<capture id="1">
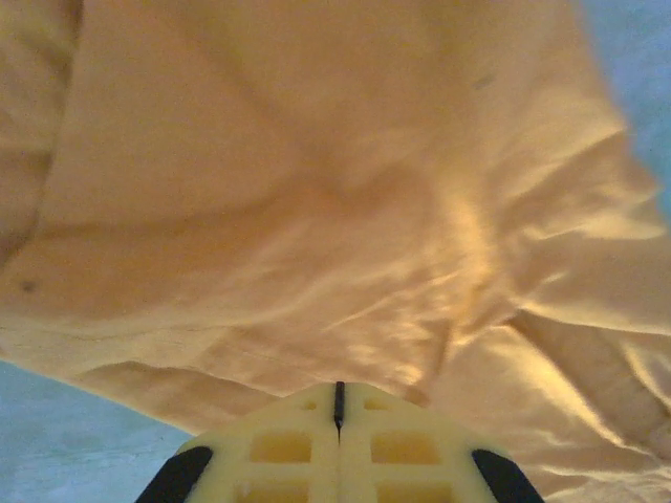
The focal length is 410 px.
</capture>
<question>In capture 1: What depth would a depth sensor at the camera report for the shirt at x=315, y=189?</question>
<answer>Approximately 145 millimetres</answer>
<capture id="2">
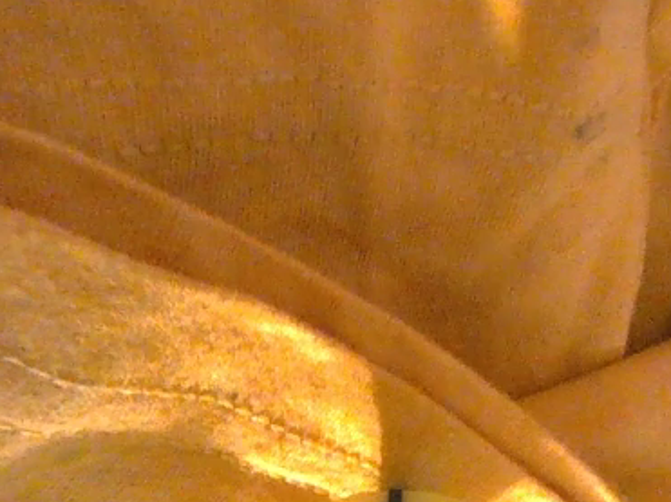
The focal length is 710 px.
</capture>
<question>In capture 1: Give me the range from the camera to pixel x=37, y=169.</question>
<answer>Approximately 113 millimetres</answer>
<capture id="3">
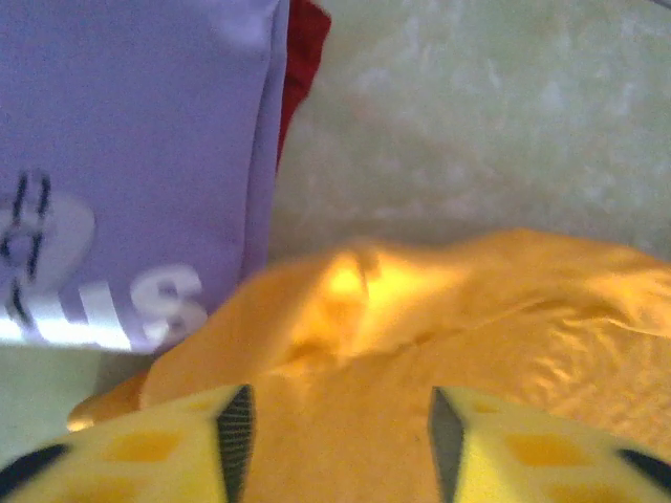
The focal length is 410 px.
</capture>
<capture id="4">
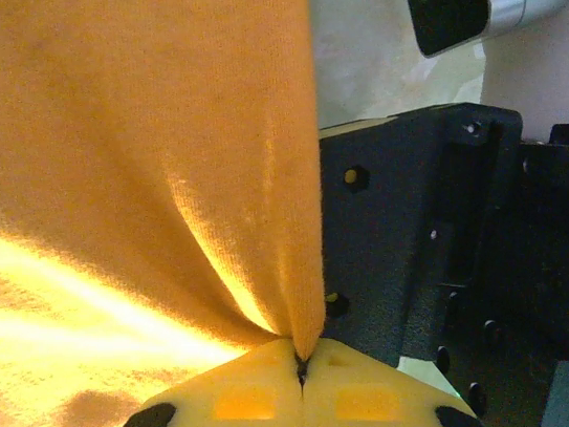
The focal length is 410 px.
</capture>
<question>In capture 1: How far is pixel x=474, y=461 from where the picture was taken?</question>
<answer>Approximately 61 millimetres</answer>
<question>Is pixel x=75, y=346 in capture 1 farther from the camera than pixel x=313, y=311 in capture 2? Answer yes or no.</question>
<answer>Yes</answer>
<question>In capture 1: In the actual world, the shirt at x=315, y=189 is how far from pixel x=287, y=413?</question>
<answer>Approximately 87 millimetres</answer>
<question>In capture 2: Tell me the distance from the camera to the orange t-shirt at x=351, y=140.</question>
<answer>Approximately 88 millimetres</answer>
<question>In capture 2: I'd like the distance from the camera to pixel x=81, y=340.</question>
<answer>Approximately 80 millimetres</answer>
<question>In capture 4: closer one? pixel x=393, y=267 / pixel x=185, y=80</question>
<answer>Pixel x=393, y=267</answer>
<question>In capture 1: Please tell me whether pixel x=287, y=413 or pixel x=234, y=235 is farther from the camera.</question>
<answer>Pixel x=234, y=235</answer>
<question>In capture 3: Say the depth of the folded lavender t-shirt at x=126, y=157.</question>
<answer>Approximately 163 millimetres</answer>
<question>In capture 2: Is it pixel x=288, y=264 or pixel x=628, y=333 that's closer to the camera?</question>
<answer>Pixel x=288, y=264</answer>
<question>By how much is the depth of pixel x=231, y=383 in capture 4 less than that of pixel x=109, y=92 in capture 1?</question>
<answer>40 millimetres</answer>
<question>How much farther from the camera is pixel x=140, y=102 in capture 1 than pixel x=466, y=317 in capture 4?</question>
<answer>20 millimetres</answer>
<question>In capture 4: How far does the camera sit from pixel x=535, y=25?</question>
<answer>Approximately 102 millimetres</answer>
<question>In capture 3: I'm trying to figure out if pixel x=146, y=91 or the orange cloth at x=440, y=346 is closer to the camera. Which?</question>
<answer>Pixel x=146, y=91</answer>
